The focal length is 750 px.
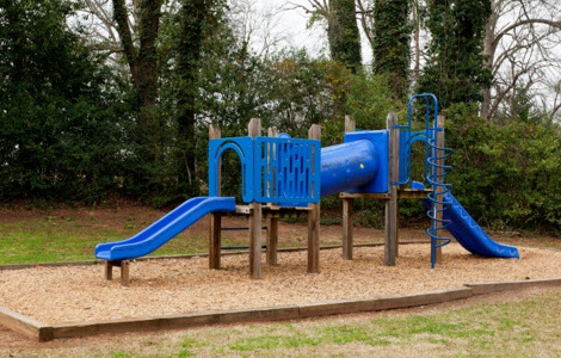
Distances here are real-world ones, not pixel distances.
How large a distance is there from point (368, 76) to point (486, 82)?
14.2 feet

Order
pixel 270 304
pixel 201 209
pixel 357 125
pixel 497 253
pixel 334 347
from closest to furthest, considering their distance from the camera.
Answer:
pixel 334 347, pixel 270 304, pixel 201 209, pixel 497 253, pixel 357 125

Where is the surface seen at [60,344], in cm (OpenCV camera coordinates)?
(-168, 126, 574)

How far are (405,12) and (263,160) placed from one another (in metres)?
12.3

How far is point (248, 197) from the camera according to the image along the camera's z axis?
30.3ft

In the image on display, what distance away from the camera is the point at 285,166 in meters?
9.49

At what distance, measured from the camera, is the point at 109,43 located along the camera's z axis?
24593 mm

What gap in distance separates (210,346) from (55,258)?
620 centimetres

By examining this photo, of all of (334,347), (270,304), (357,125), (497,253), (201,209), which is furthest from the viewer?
(357,125)

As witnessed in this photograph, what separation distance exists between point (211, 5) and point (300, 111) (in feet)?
13.1

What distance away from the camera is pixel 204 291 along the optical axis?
322 inches

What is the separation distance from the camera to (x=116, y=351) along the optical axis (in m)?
5.50

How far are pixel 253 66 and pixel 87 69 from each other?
4.38 metres

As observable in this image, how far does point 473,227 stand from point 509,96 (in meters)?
20.5

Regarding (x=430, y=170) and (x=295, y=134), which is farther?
(x=295, y=134)

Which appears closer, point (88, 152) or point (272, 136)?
point (272, 136)

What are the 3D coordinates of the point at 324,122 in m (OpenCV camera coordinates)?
(1.04, -1.35, 17.78)

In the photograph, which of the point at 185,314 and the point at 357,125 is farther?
the point at 357,125

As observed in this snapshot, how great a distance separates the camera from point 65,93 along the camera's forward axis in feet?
61.4

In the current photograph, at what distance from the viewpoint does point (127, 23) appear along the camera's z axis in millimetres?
20568

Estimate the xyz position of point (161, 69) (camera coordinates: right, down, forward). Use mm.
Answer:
(-3177, -2923, 19919)

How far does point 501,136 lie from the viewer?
16.7m

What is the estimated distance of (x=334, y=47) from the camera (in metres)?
22.4
